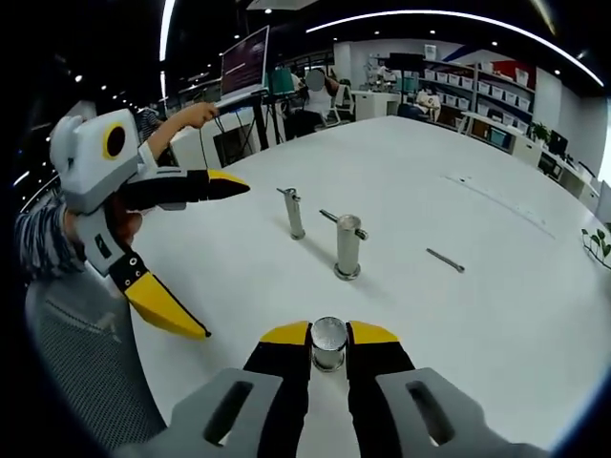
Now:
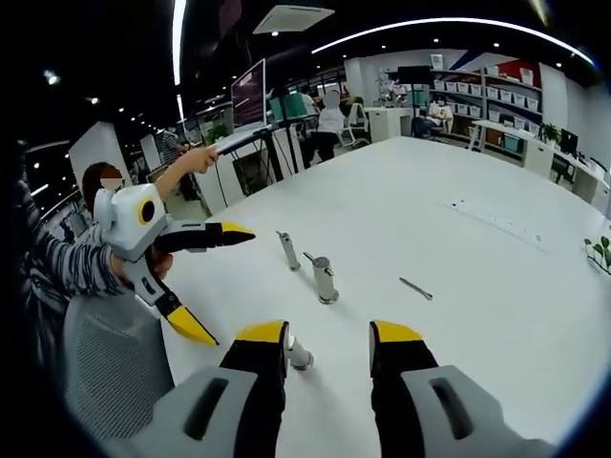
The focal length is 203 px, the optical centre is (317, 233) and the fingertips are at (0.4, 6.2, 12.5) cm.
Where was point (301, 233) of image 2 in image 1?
[306, 192]
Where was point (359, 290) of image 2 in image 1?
[383, 263]
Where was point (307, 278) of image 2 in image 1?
[318, 247]
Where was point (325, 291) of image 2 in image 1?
[345, 263]
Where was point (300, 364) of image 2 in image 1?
[327, 365]
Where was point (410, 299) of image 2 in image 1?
[439, 272]
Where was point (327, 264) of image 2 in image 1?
[358, 224]
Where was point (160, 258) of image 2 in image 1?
[126, 217]
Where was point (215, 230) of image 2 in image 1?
[199, 178]
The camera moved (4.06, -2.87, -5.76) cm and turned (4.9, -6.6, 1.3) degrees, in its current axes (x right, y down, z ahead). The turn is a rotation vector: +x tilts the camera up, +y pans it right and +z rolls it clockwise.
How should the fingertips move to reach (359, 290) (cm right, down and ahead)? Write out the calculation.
Match in image 1: (383, 263)
Lens distortion: small
With the camera's turn undone = (383, 263) rotated by (-4.9, 6.6, -1.3) degrees = (412, 281)
Disparity in x = 412 - 359 = 53 px
Pixels from centre = 412 - 317 = 95 px
Depth = (focal length × move right - pixels from centre × move ahead) / disparity = (203 × 4.06 - 95 × (-5.76)) / 53 = (824.18 - (-547.2)) / 53 = 1371.38 / 53 = 25.9 cm
Right of the camera ≈ 5.5 cm
Down from the camera ≈ 7.6 cm
From the fingertips = (right, down, depth) - fingertips = (5.5, 7.6, 25.9) - (0.4, 6.2, 12.5) = (5.1, 1.4, 13.4) cm
If I closed now, would that point be between the fingertips? no
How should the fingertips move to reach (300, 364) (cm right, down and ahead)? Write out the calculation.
Match in image 1: (327, 365)
Lens distortion: too large to triangulate
Depth by eye ≈ 17.6 cm
Right of the camera ≈ -1.8 cm
Down from the camera ≈ 13.5 cm
From the fingertips = (right, down, depth) - fingertips = (-1.8, 13.5, 17.6) - (0.4, 6.2, 12.5) = (-2.2, 7.3, 5.1) cm
If I closed now, would that point be between the fingertips? no
